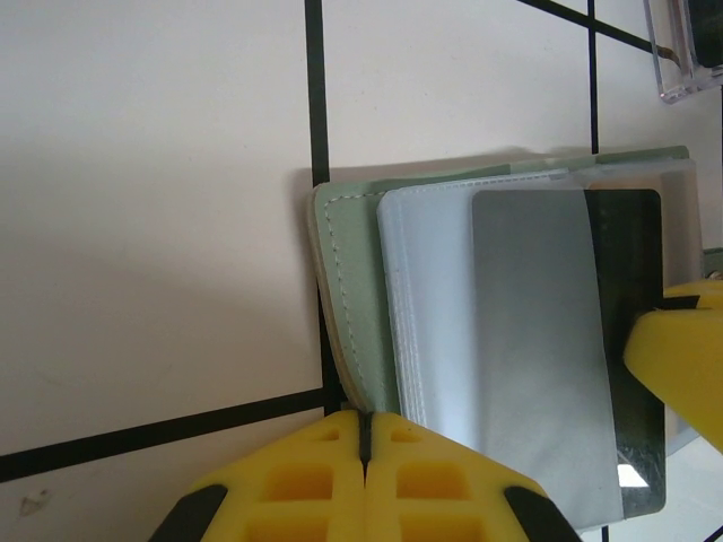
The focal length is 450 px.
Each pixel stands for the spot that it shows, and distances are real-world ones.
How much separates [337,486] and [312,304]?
37 millimetres

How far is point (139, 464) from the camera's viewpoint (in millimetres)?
75

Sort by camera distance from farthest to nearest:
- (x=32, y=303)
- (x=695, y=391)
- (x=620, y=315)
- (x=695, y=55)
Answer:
(x=695, y=55)
(x=620, y=315)
(x=695, y=391)
(x=32, y=303)

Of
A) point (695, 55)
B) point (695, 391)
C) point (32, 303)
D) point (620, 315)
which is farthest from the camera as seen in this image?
point (695, 55)

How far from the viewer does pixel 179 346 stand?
7.8 cm

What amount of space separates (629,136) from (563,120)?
38 millimetres

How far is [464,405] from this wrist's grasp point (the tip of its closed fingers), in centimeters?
2.3

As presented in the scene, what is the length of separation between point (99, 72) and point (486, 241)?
0.261ft

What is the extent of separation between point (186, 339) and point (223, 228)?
0.82 inches

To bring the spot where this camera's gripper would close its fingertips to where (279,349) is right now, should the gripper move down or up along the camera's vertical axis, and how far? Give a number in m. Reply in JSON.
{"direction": "up", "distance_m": 0.019}

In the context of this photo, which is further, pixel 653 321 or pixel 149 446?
pixel 653 321

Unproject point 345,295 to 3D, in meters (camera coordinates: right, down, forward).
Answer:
(-0.003, 0.004, 0.090)

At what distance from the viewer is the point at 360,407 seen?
9.1cm

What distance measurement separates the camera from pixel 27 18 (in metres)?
0.066

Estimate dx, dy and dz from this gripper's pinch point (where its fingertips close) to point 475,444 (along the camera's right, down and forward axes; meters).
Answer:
(0.024, 0.004, 0.005)

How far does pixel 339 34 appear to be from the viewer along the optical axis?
9.4 centimetres

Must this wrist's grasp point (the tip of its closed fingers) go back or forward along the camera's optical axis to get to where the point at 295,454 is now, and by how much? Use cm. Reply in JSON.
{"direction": "back", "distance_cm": 2.1}

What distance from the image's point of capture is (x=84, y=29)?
7.0 centimetres

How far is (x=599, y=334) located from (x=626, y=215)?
32mm

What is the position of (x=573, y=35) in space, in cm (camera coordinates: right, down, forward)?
(6.6, -7.4, 13.7)

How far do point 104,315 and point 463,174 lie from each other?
8.4 cm

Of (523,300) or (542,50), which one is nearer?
(523,300)

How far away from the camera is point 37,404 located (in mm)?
67

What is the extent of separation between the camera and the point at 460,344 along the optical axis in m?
0.097

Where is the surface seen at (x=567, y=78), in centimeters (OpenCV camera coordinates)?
(6.4, -6.0, 13.6)

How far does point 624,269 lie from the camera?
0.115 m

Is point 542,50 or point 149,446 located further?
point 542,50
